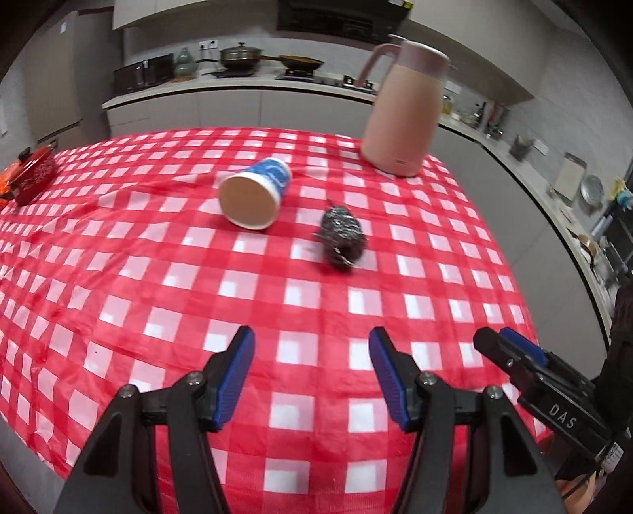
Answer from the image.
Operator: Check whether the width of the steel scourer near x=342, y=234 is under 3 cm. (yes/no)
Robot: No.
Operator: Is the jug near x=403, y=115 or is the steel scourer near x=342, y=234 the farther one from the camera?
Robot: The jug.
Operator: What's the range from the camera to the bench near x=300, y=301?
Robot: Approx. 23.1 cm.
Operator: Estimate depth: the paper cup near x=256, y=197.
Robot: Approx. 24.9 cm.
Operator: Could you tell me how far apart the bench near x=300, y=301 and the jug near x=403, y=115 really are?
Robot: Approx. 34.9 cm.
